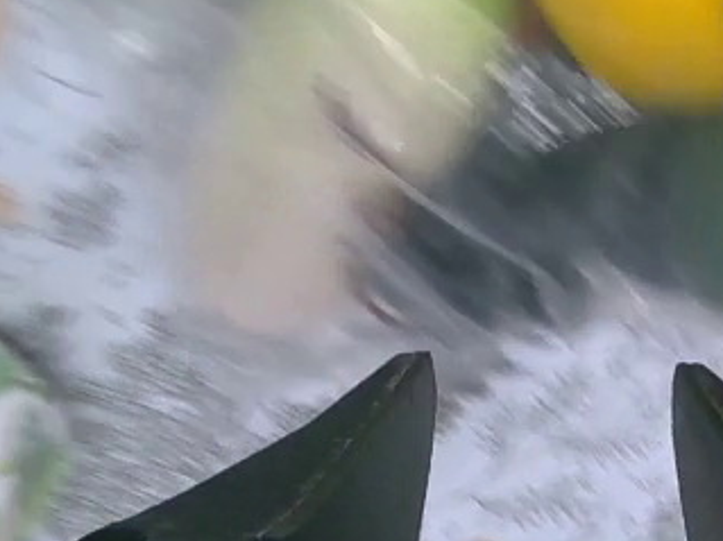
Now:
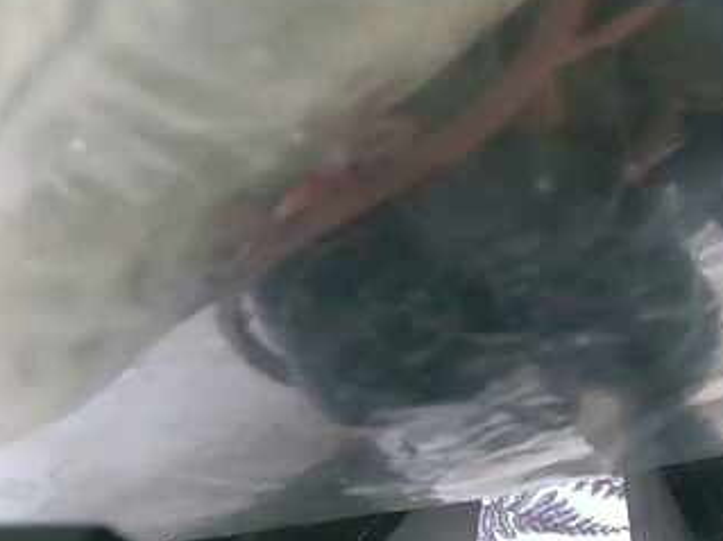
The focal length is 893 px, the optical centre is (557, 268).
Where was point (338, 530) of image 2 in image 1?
on the gripper
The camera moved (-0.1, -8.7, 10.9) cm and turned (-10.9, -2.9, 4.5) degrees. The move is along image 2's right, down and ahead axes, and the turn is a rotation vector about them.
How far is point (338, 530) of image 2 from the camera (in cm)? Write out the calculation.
In image 1: it moves with the camera, so can't triangulate
Estimated depth ≈ 7.7 cm
